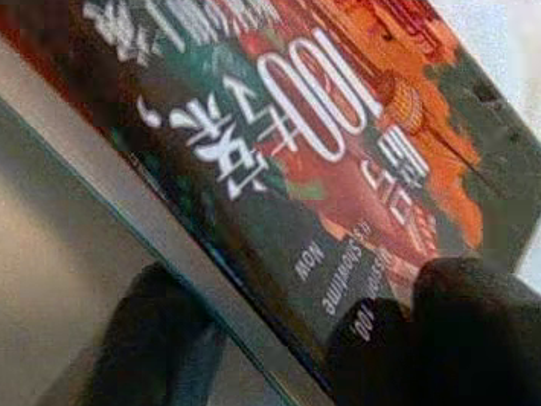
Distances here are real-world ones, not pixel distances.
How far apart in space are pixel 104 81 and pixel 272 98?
0.038 meters

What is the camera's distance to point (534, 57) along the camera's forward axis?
18.6cm

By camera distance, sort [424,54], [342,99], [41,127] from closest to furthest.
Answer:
[41,127]
[342,99]
[424,54]

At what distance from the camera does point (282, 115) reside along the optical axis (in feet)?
0.342

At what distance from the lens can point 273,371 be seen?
77 millimetres

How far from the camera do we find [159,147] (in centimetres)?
7.3

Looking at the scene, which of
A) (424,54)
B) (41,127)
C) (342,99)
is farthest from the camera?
(424,54)

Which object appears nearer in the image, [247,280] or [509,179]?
[247,280]

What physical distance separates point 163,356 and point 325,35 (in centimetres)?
8.8

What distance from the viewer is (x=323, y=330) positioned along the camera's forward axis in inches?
3.10

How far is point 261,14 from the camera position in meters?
0.118

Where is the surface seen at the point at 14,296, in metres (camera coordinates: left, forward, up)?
(0.041, 0.098, -0.015)

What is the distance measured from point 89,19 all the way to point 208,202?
26 millimetres

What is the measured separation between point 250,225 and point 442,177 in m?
0.077

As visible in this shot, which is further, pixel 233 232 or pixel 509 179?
pixel 509 179

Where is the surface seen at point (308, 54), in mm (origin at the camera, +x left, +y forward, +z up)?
(-7, 125, 29)

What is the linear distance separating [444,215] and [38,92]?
0.093 metres

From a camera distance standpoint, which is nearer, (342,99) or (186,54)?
(186,54)

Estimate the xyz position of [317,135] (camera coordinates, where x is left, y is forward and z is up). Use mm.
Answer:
(-8, 111, 12)

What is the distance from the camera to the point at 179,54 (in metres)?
0.087

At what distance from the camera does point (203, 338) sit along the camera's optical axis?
0.253 feet

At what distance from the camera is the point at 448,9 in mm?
179

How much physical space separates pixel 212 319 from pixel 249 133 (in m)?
0.028
